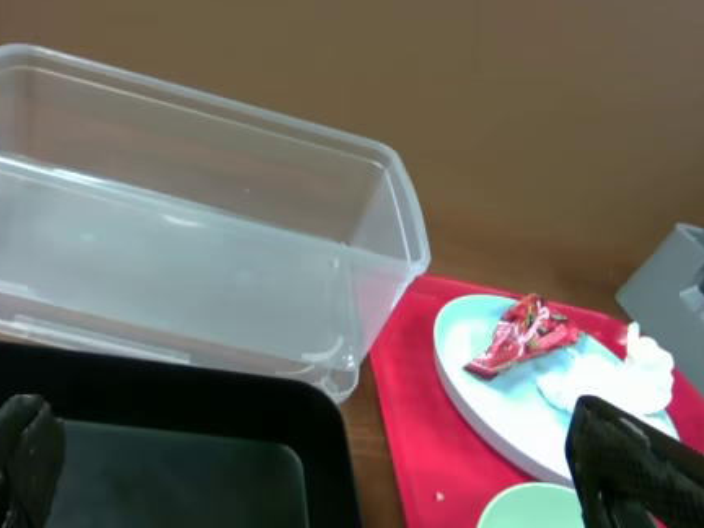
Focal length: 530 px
Input: Fingertips to the black tray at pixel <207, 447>, what's the distance? A rough figure will do. Tell me briefly.
Output: The black tray sits 8 inches from the gripper's fingertips.
Input: How far away from the viewer does the light blue plate at pixel <504, 408> sit? A rough figure will do. Answer in a sentence.
Output: The photo places the light blue plate at pixel <504, 408> at a depth of 14 inches.
Input: Compute the lateral displacement of the light blue plate at pixel <504, 408> from the center of the fingertips. A rough figure will do. Answer in a sentence.
Output: To line the gripper up with the light blue plate at pixel <504, 408>, it needs to move 5 inches to the right.
